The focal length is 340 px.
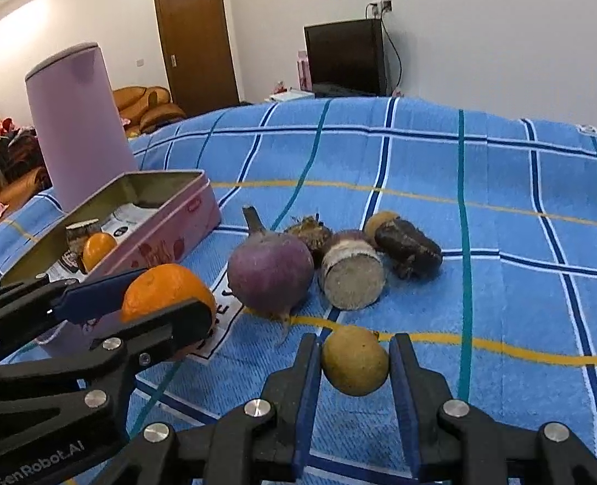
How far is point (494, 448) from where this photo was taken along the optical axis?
53 millimetres

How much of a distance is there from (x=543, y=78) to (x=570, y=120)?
0.189 m

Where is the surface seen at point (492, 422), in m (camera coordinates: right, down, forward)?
(0.045, 0.043, 0.062)

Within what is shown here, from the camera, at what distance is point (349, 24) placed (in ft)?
5.125

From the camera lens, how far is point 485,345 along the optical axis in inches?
5.79

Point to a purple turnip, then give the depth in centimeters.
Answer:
(269, 267), 18.2 centimeters

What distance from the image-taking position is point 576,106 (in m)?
0.806

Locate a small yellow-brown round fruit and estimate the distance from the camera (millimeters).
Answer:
[355,360], 107 millimeters

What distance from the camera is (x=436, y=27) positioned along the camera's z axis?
1.226 metres

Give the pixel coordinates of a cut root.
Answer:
(353, 274)

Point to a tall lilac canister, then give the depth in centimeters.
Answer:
[79, 125], 35.0 centimeters

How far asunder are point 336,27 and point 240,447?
208.5cm

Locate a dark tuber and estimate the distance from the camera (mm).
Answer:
(412, 246), 188 mm

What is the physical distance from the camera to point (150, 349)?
0.107 meters

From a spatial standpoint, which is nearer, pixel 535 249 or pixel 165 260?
pixel 535 249

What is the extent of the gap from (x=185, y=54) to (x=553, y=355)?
456.5 cm

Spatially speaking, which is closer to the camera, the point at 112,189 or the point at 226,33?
the point at 112,189

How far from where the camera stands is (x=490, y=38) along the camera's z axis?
3.303 feet

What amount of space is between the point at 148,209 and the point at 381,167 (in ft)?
0.849

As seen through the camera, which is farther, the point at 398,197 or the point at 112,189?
the point at 112,189

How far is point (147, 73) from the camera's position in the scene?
3532 millimetres

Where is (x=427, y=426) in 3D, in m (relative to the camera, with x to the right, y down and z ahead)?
(0.030, 0.044, 0.068)
